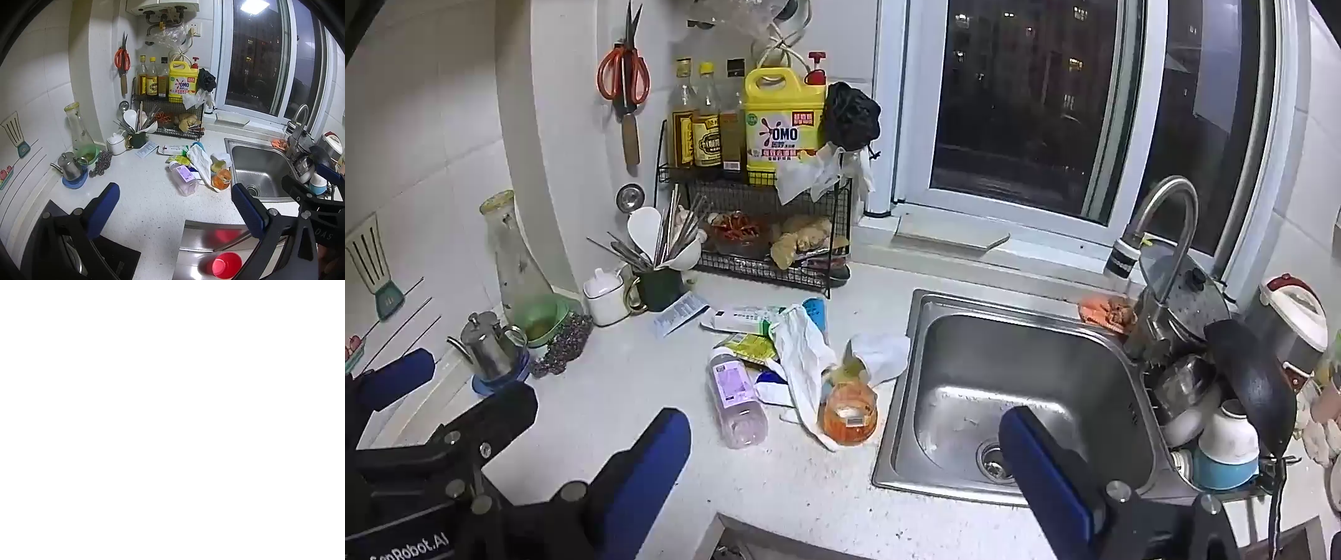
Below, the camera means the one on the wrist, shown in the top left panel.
**Question:** How far is pixel (118,212) from where the picture was taken? A rough figure will do. Write numbers in words.
**Answer:** thirty-four centimetres

**Question:** How far is the sink at (259,170) from where the picture was taken? A rough figure will do. Write numbers in words.
**Answer:** seventy-two centimetres

**Question:** How far is pixel (87,149) from where the picture was taken? A rough figure will do. Write numbers in words.
**Answer:** forty-seven centimetres

**Question:** How far is pixel (137,155) from where the picture was taken? A rough figure will do. Write numbers in words.
**Answer:** fifty-seven centimetres

**Question:** How far is the counter at (140,194) from where the picture was taken? A rough figure will do. Write numbers in words.
**Answer:** forty-one centimetres

